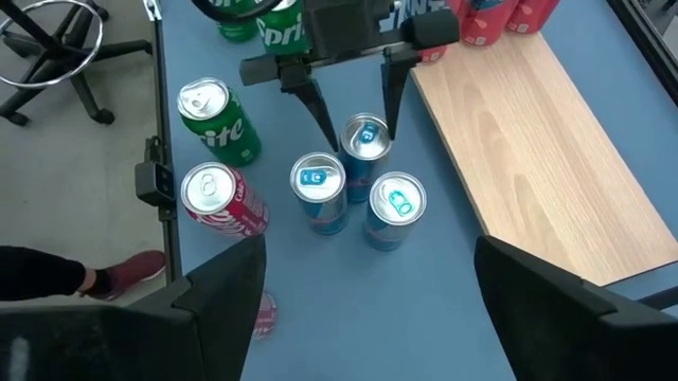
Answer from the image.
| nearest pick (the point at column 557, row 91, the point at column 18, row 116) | the point at column 557, row 91 |
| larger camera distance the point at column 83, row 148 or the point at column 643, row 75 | the point at column 83, row 148 |
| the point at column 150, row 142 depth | 447 millimetres |
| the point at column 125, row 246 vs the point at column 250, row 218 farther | the point at column 125, row 246 |
